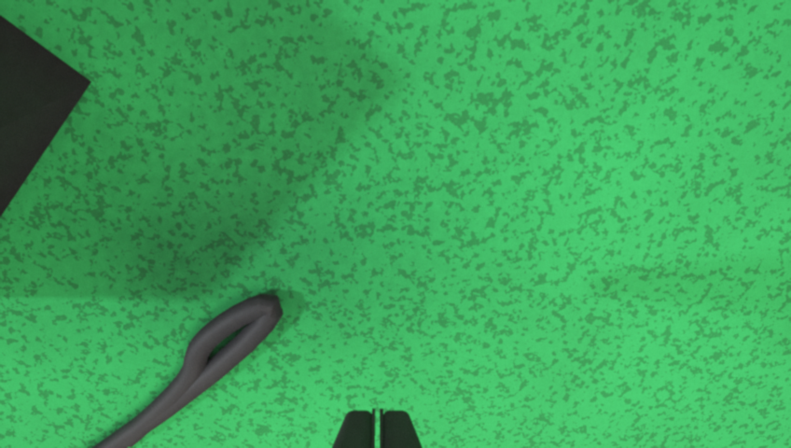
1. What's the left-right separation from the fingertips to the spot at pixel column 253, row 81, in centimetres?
Should be 2.5 centimetres left.
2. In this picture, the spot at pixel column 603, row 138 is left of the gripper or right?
Confirmed: right.
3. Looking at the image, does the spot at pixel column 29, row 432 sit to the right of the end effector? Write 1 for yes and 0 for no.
0
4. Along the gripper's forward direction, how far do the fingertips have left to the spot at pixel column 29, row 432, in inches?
The spot at pixel column 29, row 432 is 1.7 inches ahead.
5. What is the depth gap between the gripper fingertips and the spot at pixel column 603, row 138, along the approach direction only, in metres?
Around 0.045 metres to go.
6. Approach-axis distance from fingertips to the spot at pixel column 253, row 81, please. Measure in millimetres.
About 43 millimetres.
